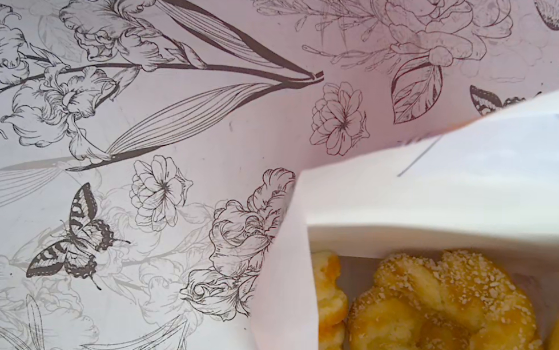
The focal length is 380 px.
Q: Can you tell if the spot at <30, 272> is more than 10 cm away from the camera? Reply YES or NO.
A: YES
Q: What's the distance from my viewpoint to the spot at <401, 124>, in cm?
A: 36.8
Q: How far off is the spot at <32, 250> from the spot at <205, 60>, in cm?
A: 22.3
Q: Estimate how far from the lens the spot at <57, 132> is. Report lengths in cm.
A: 36.3
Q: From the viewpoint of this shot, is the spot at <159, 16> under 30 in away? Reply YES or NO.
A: YES
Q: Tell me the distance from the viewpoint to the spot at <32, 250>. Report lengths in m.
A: 0.339
